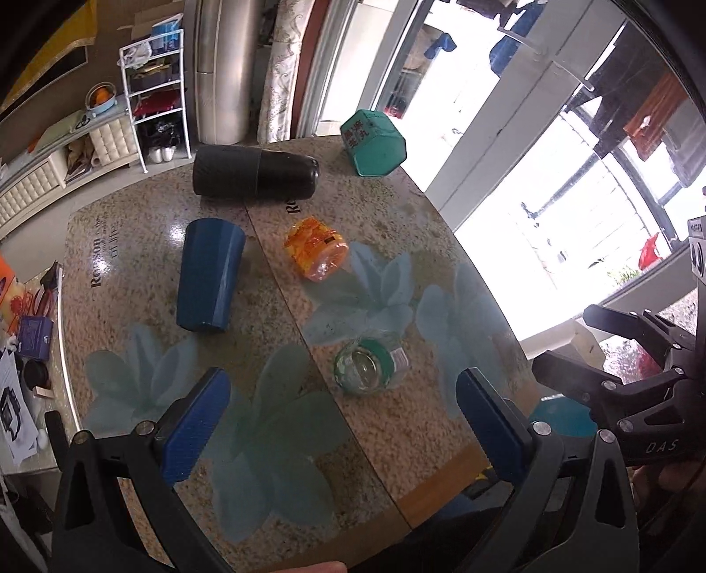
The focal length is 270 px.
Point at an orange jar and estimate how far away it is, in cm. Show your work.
Location: (317, 249)
Edge pixels: (295, 262), (336, 231)
Apparent size = √((336 - 295)² + (262 - 231)²) = 51 px
Actual size ≈ 5.9 cm
Distance from the camera = focal length × actual size / apparent size = 270 × 5.9 / 51 = 31.2 cm
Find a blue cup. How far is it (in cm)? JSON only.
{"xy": [214, 243], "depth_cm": 26.0}
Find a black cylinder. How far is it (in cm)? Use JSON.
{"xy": [229, 172], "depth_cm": 30.9}
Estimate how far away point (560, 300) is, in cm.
174.6
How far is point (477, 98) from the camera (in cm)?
169.0
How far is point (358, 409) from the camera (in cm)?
29.5
